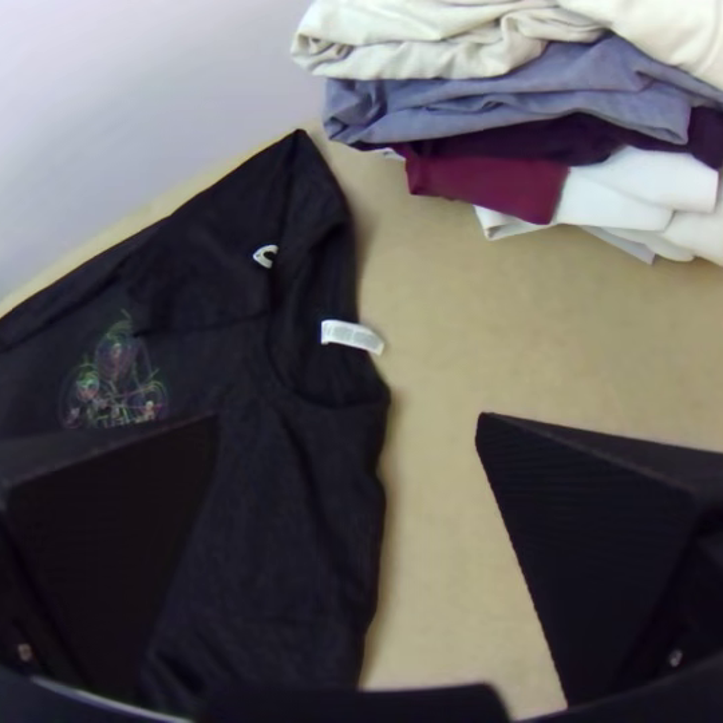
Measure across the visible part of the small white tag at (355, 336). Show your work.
True size ~ 4.6 cm
Opposite edges: (321, 330), (383, 342)
Size in the image = sqrt((383 - 321)**2 + (342 - 330)**2) = 63 px
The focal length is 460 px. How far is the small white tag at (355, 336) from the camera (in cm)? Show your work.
Distance from the camera = focal length * true size / size in the image = 460 * 4.6 / 63 = 33.6 cm
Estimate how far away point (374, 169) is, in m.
0.414
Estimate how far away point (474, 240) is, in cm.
34.1
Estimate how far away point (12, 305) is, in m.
0.583
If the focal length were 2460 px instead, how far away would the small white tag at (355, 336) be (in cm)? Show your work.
Distance from the camera = focal length * true size / size in the image = 2460 * 4.6 / 63 = 179.6 cm
